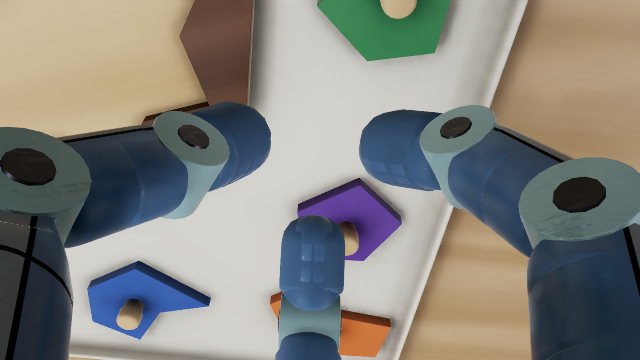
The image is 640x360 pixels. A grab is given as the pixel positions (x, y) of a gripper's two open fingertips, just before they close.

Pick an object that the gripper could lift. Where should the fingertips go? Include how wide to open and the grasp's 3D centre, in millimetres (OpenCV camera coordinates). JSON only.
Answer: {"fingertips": [[106, 298], [160, 315]], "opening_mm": 37, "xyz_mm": [-126, 86, 348]}

